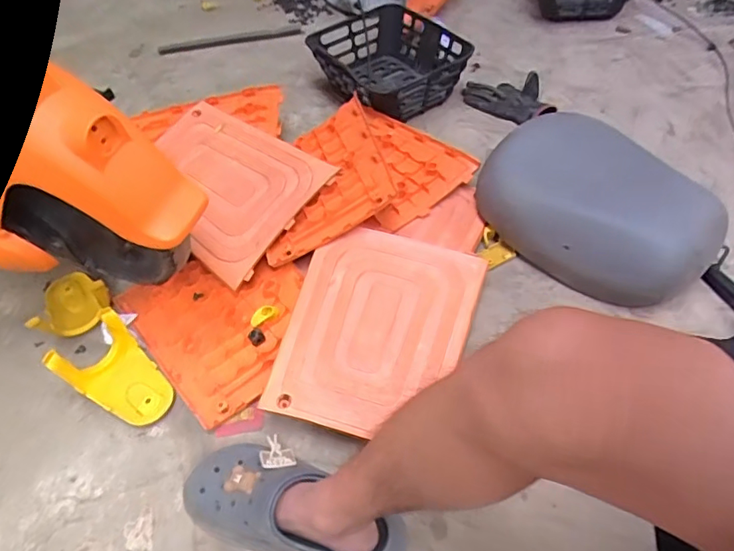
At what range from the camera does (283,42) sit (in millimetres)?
1269

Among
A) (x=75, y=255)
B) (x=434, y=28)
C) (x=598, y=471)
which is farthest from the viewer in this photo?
(x=434, y=28)

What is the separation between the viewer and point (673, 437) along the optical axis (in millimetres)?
276

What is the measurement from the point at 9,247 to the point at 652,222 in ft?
2.94

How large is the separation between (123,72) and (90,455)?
3.289ft

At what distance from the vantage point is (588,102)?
3.776ft

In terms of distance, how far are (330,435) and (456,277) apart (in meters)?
0.30

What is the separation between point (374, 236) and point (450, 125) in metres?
0.44

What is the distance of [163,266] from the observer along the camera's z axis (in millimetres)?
786

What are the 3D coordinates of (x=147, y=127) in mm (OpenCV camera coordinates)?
(-458, -310, 1089)

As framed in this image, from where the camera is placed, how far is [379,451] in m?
0.45

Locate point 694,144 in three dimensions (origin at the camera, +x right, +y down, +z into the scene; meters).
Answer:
(0.648, -0.259, 1.032)

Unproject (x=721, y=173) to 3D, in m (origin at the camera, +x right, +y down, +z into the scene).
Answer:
(0.657, -0.189, 0.967)

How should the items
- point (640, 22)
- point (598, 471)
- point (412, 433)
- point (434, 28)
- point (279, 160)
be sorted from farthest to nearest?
point (640, 22) > point (434, 28) > point (279, 160) > point (412, 433) > point (598, 471)

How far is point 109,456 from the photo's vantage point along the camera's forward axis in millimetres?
717

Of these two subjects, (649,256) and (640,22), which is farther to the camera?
(640,22)

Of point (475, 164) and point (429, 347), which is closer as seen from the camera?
point (429, 347)

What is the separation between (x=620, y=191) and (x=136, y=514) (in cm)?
81.4

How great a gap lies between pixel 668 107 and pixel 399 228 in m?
0.69

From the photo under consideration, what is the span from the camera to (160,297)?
85.9 cm

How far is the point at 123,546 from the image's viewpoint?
64.2 cm

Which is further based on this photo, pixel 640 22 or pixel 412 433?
pixel 640 22

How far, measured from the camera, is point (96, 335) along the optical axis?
836 millimetres
